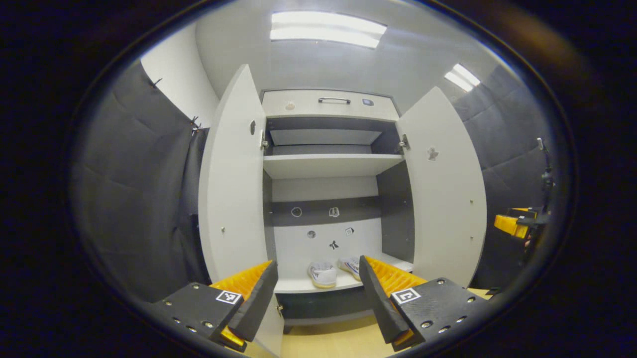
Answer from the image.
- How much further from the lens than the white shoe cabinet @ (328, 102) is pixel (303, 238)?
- Approximately 11.7 centimetres.
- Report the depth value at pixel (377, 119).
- Approximately 53.1 centimetres.
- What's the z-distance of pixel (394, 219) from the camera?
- Approximately 58.6 centimetres.
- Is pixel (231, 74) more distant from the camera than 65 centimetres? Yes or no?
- Yes.
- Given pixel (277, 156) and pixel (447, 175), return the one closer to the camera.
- Pixel (447, 175).
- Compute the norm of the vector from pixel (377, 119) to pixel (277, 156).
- Approximately 39.9 centimetres.
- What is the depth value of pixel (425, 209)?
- Approximately 39.9 centimetres.
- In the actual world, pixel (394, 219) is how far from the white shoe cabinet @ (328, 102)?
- Approximately 58.9 centimetres.
